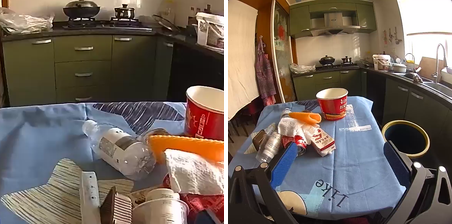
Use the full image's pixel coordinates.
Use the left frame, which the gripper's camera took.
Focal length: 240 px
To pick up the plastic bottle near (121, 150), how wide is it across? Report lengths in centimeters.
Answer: 6.1
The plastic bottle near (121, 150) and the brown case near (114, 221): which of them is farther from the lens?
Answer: plastic bottle
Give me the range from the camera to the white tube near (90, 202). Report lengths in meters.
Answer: 0.312
